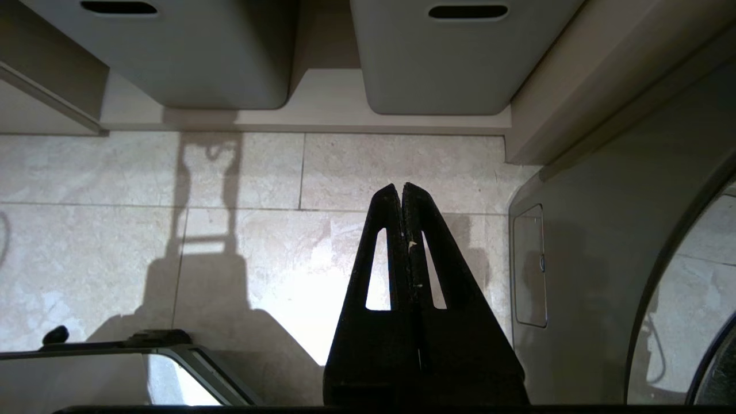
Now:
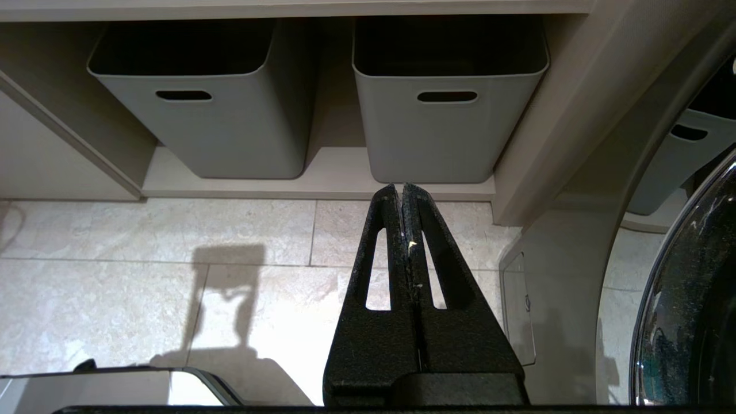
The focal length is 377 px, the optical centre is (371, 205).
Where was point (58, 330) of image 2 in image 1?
[31, 280]
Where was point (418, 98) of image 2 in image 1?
[431, 13]
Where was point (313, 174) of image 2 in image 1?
[299, 103]
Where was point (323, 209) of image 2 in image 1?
[312, 144]
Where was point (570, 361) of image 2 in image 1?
[594, 343]
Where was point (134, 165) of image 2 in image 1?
[85, 94]
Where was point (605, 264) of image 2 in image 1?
[664, 253]
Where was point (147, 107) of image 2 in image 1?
[77, 23]
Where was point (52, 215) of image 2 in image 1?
[0, 151]
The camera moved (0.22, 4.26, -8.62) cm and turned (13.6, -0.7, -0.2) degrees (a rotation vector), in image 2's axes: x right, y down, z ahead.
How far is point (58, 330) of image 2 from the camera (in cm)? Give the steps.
In image 1: (31, 280)
Lens distortion: small
Corrected for the turn = (31, 280) rotated by (-13.6, 0.7, 0.2) degrees = (12, 377)
Shift in y = 377 - 330 = 47 px
Pixels from centre = 377 - 205 = 172 px
Depth = (focal length × move down - pixels from centre × move ahead) / shift = (377 × 4.26 - 172 × (-8.62)) / 47 = (1606.02 - (-1482.64)) / 47 = 3088.66 / 47 = 65.7 cm
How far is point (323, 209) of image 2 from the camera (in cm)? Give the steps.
In image 1: (312, 144)
Lens distortion: small
Corrected for the turn = (312, 144) rotated by (-13.6, 0.7, 0.2) degrees = (317, 234)
Shift in y = 234 - 209 = 25 px
Pixels from centre = 234 - 205 = 29 px
Depth = (focal length × move down - pixels from centre × move ahead) / shift = (377 × 4.26 - 29 × (-8.62)) / 25 = (1606.02 - (-249.98)) / 25 = 1856 / 25 = 74.2 cm
